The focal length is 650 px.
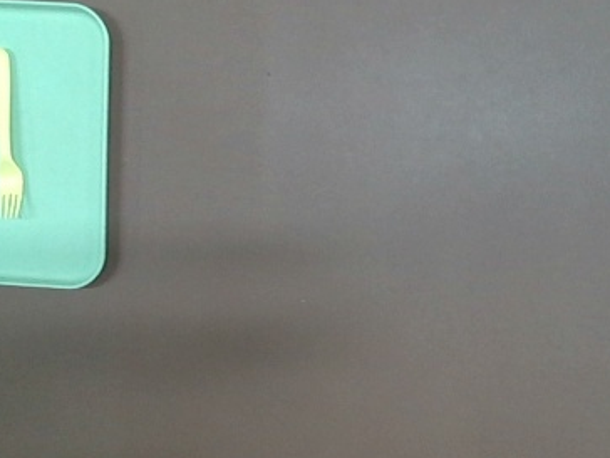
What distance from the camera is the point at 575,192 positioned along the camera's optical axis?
0.596 meters

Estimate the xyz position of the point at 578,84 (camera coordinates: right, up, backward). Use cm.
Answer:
(25.3, 13.3, -58.7)

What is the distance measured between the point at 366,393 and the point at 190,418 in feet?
0.576

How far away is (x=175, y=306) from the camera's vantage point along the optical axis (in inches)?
25.01

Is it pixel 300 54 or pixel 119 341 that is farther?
pixel 119 341

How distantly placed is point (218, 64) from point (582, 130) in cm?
34.4

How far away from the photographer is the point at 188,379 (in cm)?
64.1

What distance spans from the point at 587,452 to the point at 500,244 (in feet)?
0.738

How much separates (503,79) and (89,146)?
393 mm

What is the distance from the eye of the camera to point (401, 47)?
1.955 ft

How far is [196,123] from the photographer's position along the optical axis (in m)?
0.617

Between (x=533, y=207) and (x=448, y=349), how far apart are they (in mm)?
158

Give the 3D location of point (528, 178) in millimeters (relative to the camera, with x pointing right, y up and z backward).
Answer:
(210, 47, -598)

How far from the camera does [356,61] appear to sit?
1.970 feet

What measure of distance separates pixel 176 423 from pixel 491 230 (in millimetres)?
361

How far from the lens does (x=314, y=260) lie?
0.621 m

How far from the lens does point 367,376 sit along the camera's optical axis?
62.7cm

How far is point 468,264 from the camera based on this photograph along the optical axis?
0.610m

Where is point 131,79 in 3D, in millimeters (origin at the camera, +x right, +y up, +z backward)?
(-162, 140, -618)

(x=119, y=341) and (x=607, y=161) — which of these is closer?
(x=607, y=161)
